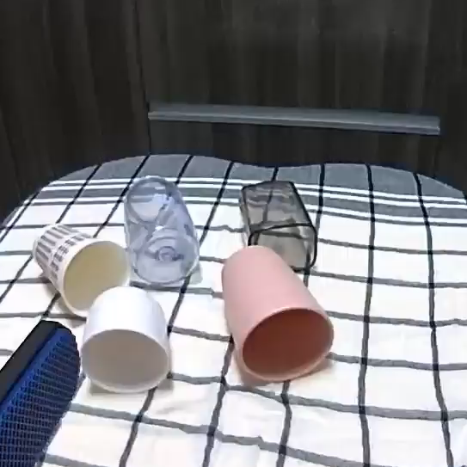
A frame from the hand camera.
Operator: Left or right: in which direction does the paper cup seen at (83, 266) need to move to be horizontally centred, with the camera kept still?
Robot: right
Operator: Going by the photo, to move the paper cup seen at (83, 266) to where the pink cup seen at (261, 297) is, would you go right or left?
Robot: right
